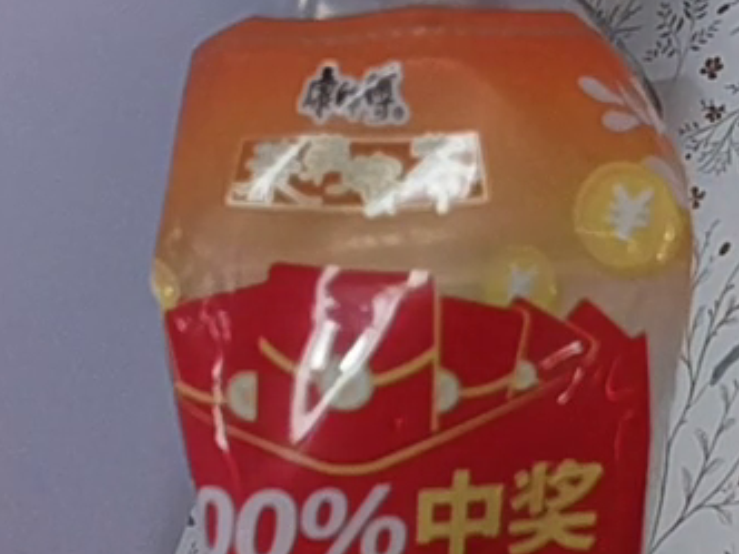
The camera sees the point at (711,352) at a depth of 14.6 in.
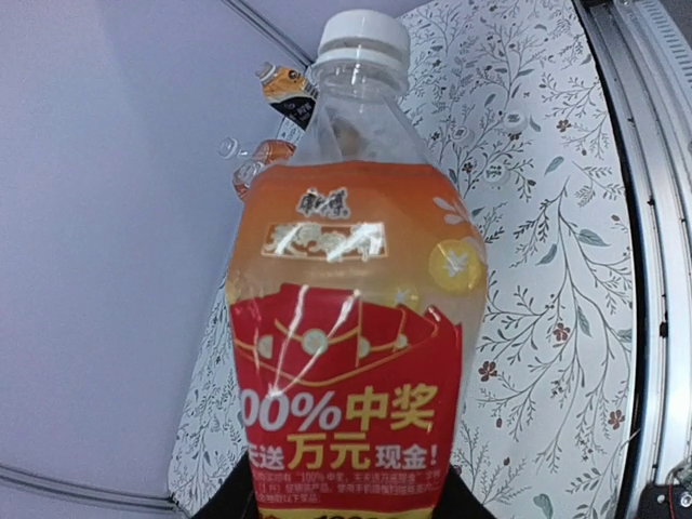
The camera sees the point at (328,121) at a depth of 3.4 in.
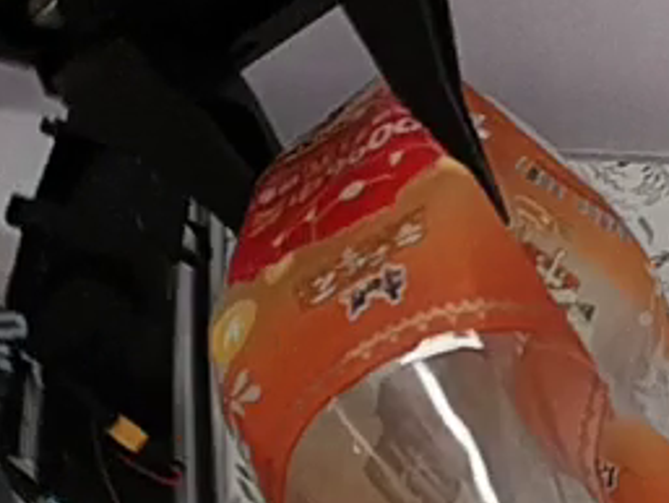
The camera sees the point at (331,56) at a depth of 21.9 in.
